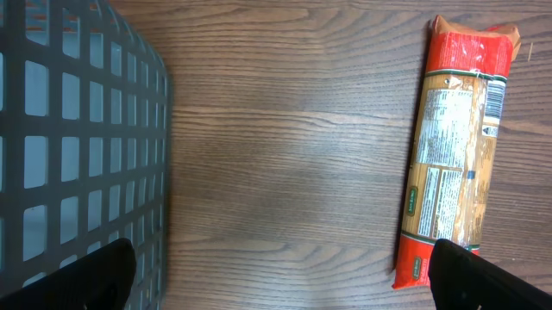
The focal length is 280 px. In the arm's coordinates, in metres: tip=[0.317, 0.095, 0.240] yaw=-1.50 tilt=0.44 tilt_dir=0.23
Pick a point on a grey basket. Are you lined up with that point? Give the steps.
Grey basket: pixel (84, 102)
Going straight down, the gripper lands at: (291, 179)
Offset right in the picture ≈ -0.139 m
Offset up in the picture ≈ 0.067 m
Picture right, in the arm's axes = (cos(yaw), sin(yaw)) = (cos(-1.50), sin(-1.50)) = (0.071, -0.997)
Picture up, in the arm's axes = (-sin(yaw), cos(yaw)) = (0.997, 0.071)
Move = offset right × picture right + offset up × picture up = -0.139 × (0.071, -0.997) + 0.067 × (0.997, 0.071) = (0.057, 0.143) m
New position = tip + move = (0.317, 0.095) + (0.057, 0.143) = (0.374, 0.238) m
Length of the move = √(0.057² + 0.143²) = 0.154 m
Lined up (within 0.02 m)? 0.154 ≥ 0.02, so no
